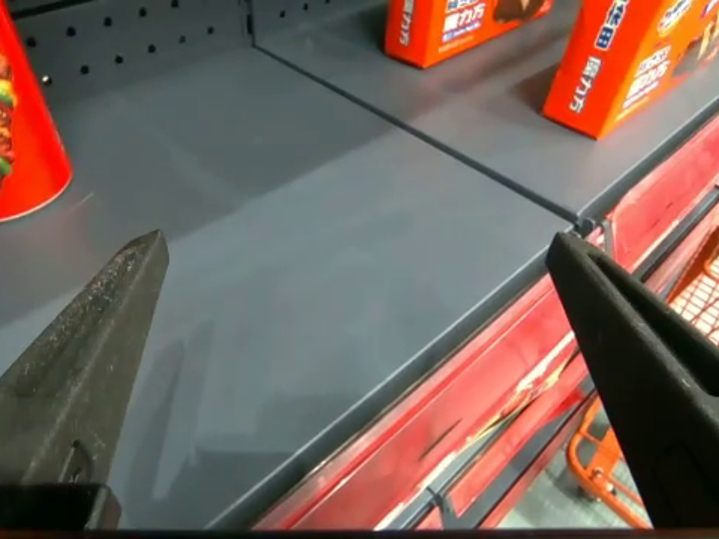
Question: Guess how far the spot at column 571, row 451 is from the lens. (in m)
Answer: 0.993

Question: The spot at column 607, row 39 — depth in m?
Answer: 0.276

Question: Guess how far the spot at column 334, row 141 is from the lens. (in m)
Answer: 0.288

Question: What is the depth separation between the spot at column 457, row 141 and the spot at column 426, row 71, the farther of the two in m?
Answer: 0.057

